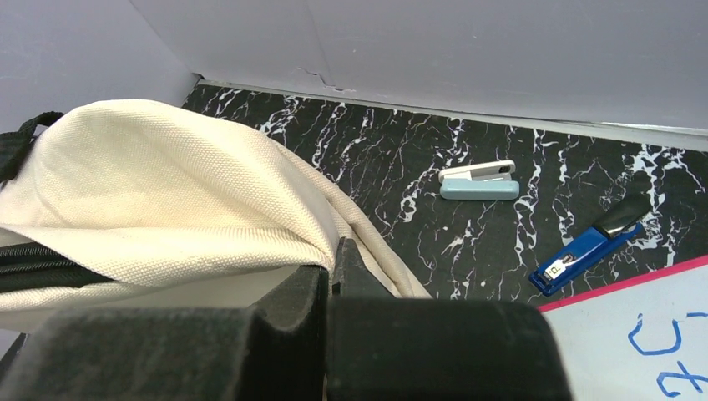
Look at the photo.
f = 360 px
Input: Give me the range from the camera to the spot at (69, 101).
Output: 64.7 cm.
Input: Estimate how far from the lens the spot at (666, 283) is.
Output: 25.5 cm.
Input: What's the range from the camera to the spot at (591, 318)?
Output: 29.0 cm.
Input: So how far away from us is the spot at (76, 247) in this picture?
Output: 12.2 cm.
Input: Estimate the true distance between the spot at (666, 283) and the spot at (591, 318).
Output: 5.9 cm.
